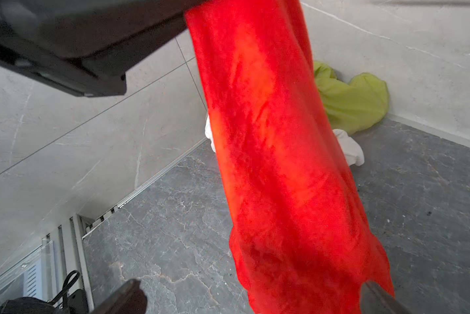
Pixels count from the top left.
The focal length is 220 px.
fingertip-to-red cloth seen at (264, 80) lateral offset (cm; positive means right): 0.6
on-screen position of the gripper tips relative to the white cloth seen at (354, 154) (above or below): below
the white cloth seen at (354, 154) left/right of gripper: right
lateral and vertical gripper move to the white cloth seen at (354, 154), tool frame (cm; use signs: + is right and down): [20.9, 9.7]
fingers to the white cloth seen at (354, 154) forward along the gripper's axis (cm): 33.9
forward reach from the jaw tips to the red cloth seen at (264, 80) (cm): 3.2
